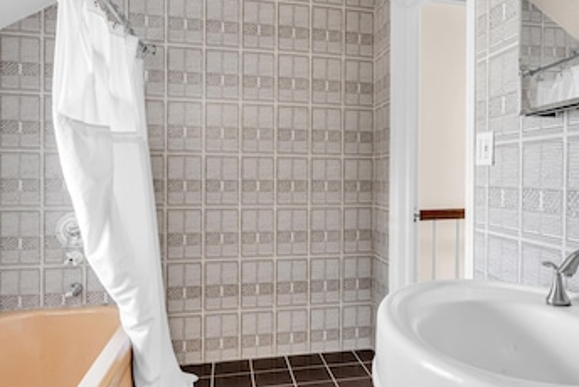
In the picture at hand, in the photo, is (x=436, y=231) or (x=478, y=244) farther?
(x=436, y=231)

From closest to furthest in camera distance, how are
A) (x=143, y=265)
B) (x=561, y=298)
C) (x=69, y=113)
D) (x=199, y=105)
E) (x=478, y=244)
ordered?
(x=561, y=298) < (x=478, y=244) < (x=69, y=113) < (x=143, y=265) < (x=199, y=105)

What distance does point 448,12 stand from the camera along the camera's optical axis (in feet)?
9.86

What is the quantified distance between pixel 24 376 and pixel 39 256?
1.88 ft

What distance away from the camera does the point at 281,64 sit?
268 cm

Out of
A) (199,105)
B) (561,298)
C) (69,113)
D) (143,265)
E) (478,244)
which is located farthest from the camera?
(199,105)

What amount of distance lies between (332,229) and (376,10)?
4.49 ft

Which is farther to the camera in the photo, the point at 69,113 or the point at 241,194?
the point at 241,194

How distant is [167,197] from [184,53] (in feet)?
2.66

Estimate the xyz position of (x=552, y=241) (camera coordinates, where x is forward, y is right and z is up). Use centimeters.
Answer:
(114, 71, -13)

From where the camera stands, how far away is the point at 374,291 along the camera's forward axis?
2.73m

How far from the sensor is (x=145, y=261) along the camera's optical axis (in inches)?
87.6

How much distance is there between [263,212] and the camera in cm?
271

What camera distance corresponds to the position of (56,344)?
250 centimetres

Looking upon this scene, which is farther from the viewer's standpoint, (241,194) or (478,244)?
(241,194)

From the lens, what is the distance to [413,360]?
65 cm

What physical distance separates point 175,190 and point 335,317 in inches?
47.2

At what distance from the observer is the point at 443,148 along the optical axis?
3034 mm

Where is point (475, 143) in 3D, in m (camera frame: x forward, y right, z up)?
(1.51, 0.66, 0.18)

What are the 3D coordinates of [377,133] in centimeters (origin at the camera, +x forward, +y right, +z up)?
(268, 55, 36)

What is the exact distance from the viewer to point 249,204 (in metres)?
2.70

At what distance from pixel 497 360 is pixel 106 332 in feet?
6.86

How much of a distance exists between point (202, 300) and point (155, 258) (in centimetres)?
51
